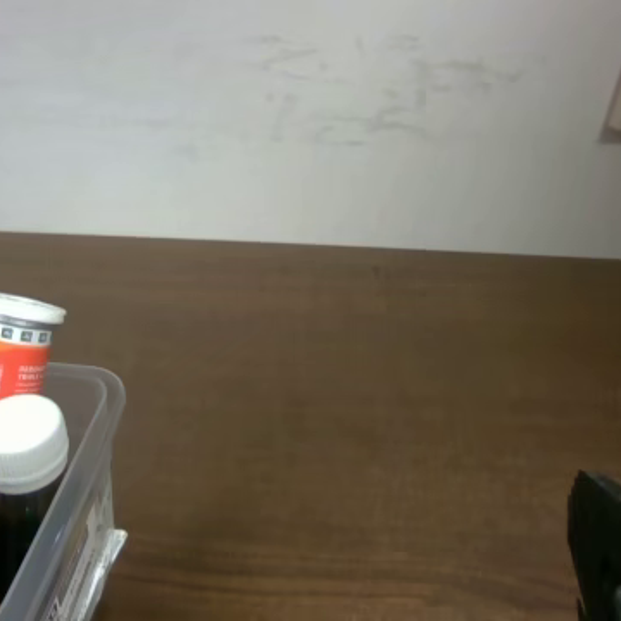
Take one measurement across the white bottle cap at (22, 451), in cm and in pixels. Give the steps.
True size ≈ 3.3 cm
Opposite edges: (13, 397), (30, 492)
Size in the image = √((30 - 13)² + (492 - 397)²) = 97 px
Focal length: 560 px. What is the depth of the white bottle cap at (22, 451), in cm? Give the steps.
Depth = focal length · true size / size in the image = 560 · 3.3 / 97 = 19.1 cm
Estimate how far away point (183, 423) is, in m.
0.37
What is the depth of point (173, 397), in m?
0.39
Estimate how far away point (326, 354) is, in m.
0.44
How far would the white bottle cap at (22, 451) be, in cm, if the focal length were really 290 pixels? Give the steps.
Depth = focal length · true size / size in the image = 290 · 3.3 / 97 = 9.9 cm
